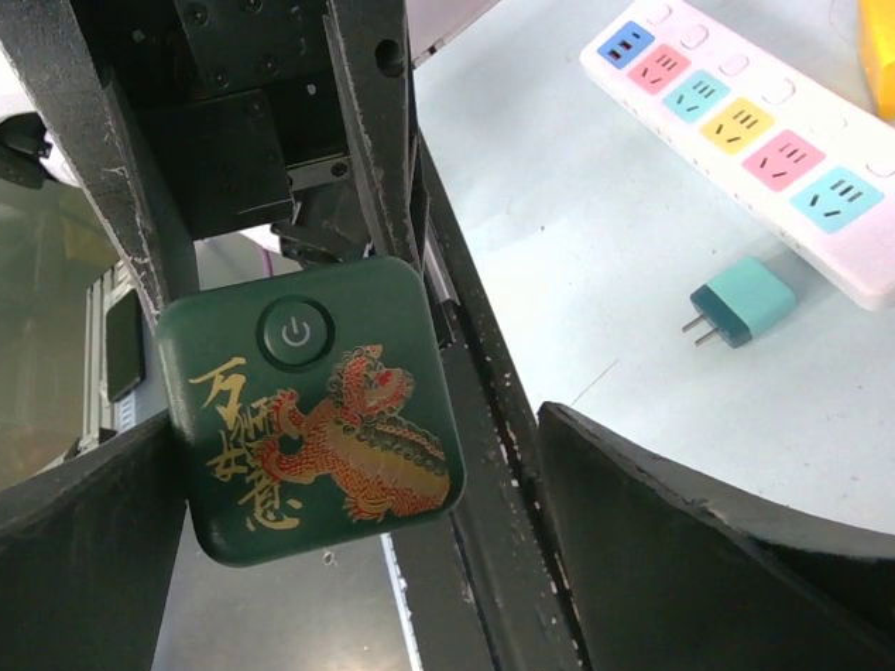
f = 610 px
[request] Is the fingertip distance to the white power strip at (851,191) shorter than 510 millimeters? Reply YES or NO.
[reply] YES
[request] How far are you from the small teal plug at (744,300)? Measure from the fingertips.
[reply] 329 millimeters
